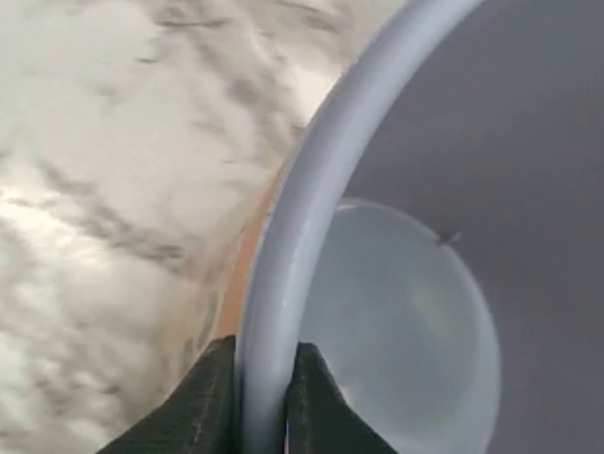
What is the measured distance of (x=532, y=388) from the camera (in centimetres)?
25.7

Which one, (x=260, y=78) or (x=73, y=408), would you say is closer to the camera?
(x=73, y=408)

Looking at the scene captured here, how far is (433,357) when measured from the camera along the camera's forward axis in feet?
0.832

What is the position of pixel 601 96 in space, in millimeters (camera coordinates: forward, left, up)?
(221, -86, 37)

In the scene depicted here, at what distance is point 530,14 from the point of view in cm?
18.9

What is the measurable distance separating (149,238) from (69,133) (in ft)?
0.216

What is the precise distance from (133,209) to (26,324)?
0.077m

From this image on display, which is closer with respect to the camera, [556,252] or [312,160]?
[312,160]

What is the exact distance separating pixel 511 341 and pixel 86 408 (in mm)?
214

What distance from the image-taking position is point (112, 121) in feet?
1.289

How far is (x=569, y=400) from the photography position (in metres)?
0.252

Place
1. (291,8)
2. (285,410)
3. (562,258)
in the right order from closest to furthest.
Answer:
(285,410) → (562,258) → (291,8)

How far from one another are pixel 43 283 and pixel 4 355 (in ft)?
0.127

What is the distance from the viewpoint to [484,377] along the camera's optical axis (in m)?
0.260

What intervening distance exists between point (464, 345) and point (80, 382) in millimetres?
202

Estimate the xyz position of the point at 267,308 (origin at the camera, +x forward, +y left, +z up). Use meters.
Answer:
(0.123, 0.006, -0.013)

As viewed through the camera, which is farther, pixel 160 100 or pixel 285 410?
pixel 160 100

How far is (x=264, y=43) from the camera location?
42.5cm

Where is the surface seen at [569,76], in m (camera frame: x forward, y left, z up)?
(0.215, -0.075, 0.042)

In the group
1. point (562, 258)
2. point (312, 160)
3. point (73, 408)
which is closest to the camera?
point (312, 160)

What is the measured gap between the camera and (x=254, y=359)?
0.120 metres

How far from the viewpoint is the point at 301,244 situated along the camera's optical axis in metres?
0.130

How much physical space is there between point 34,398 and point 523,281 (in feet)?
0.782
